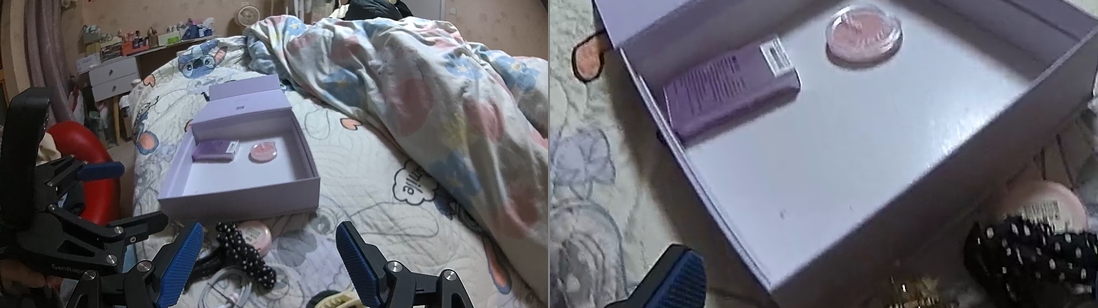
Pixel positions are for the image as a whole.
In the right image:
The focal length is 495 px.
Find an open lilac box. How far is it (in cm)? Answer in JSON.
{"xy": [1060, 68], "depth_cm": 24.0}
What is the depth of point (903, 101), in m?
0.310
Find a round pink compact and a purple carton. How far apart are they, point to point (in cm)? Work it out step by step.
Round pink compact: pixel (863, 37), depth ≈ 34.2 cm
Purple carton: pixel (731, 89), depth ≈ 31.4 cm
Offset in the image plane ≈ 9.4 cm
Depth offset = 34.2 − 31.4 = 2.8 cm
Distance = √(offset in the image plane² + depth offset²) = √(9.4² + 2.8²) = 9.8 cm
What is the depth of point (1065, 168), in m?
0.271
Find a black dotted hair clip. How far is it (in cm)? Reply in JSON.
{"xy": [1027, 274], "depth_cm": 20.2}
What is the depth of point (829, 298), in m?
0.202
